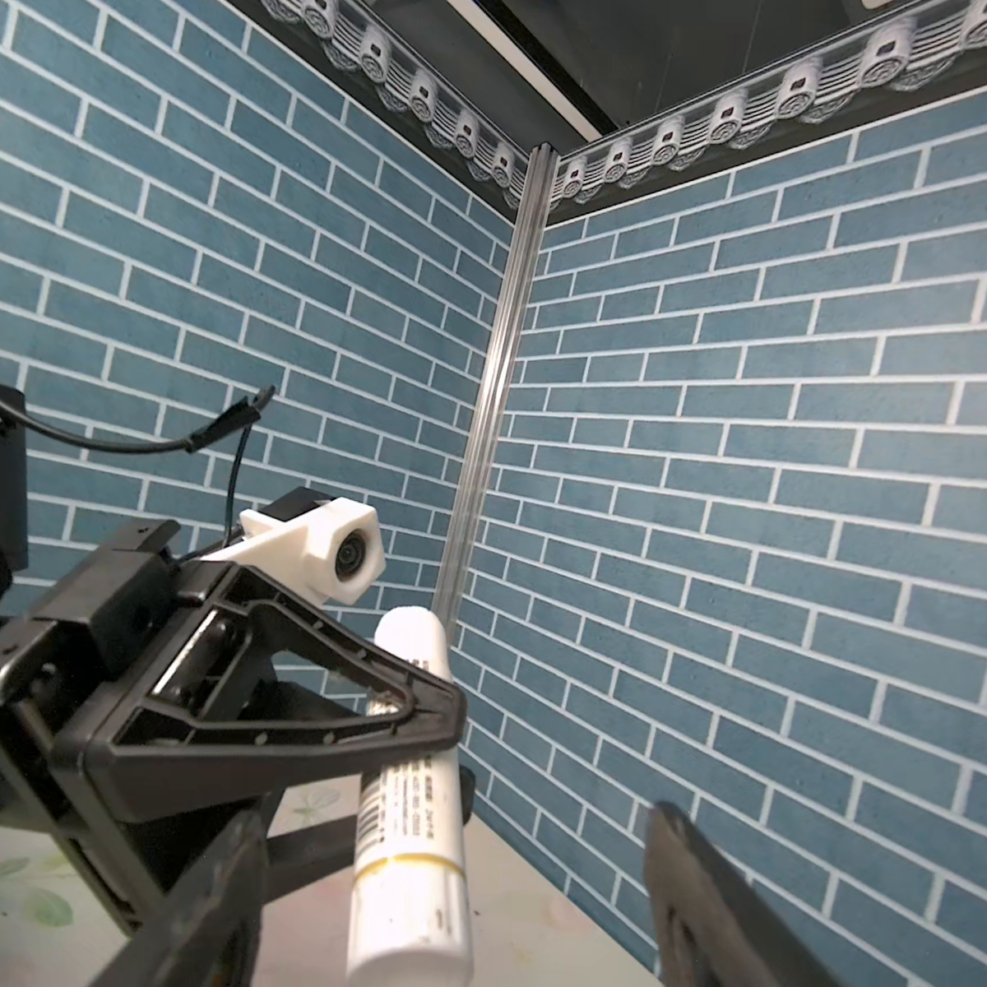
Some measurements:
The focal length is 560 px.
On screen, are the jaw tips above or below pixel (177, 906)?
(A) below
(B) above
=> (B)
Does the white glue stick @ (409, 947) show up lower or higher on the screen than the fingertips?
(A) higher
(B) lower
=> (B)
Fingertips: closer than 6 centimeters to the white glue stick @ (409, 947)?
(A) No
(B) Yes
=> (B)
